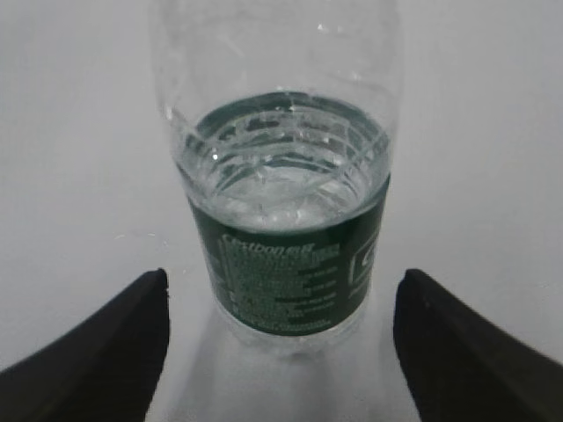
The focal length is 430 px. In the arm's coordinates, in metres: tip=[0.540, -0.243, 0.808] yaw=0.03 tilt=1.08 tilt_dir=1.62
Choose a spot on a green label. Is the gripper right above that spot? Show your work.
Green label: at (286, 285)
Spot straight below the gripper: (279, 285)
Error right in the image ≈ 0.002 m
Error up in the image ≈ -0.002 m
Image right, in the arm's axes = (cos(yaw), sin(yaw)) = (cos(0.03), sin(0.03)) = (1.000, 0.030)
Image up, in the arm's axes = (-sin(yaw), cos(yaw)) = (-0.030, 1.000)
Move = error right × image right + error up × image up = 0.002 × (1.000, 0.030) + (-0.002) × (-0.030, 1.000) = (0.002, -0.002) m
Target = tip + move = (0.540, -0.243) + (0.002, -0.002) = (0.542, -0.245) m
Distance to move = √(0.002² + (-0.002)²) = 0.003 m
Lined up (within 0.02 m)? 0.003 < 0.02, so yes
